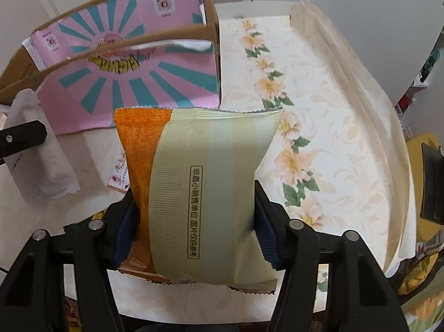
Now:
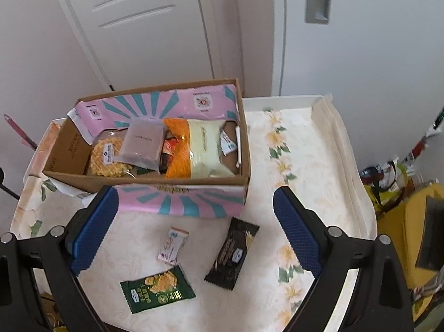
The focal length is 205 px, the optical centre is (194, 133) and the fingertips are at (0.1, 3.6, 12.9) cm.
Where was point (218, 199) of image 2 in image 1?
[181, 81]
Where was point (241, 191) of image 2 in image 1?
[209, 52]
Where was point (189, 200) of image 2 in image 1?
[143, 87]
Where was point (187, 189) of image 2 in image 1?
[136, 56]
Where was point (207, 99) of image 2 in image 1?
[168, 0]
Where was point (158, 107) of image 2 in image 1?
[116, 19]
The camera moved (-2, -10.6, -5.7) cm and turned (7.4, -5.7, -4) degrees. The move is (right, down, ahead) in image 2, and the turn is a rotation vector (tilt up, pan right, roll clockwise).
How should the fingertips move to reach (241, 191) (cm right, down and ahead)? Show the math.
In image 1: (209, 52)
Lens distortion: small
With the camera's turn undone = (209, 52) rotated by (-7.4, 5.7, 4) degrees = (233, 82)
Parallax in y = 82 - 191 = -109 px
Pixels from centre = 82 - 133 = -51 px
Depth = (focal length * move down - pixels from centre * move ahead) / parallax = (205 * (-10.6) - (-51) * (-5.7)) / (-109) = (-2173 - 290.7) / (-109) = -2463.7 / (-109) = 22.6 cm
Right of the camera: about 5.5 cm
Down from the camera: about 6.7 cm
From the fingertips = (right, down, depth) - fingertips = (5.5, 6.7, 22.6) - (0.1, 3.6, 12.9) = (5.4, 3.1, 9.7) cm
Between the fingers? no
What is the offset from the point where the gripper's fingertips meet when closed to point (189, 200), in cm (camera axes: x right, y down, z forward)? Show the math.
In image 1: (143, 87)
Lens distortion: small
With the camera's turn undone = (143, 87) rotated by (-7.4, 5.7, 4) degrees = (167, 112)
Parallax in y = 112 - 200 = -88 px
Pixels from centre = 112 - 133 = -21 px
Depth = (focal length * move down - pixels from centre * move ahead) / parallax = (205 * (-10.6) - (-21) * (-5.7)) / (-88) = (-2173 - 119.7) / (-88) = -2292.7 / (-88) = 26.1 cm
Right of the camera: about -0.6 cm
Down from the camera: about 8.9 cm
From the fingertips = (right, down, depth) - fingertips = (-0.6, 8.9, 26.1) - (0.1, 3.6, 12.9) = (-0.7, 5.3, 13.2) cm
Between the fingers? no
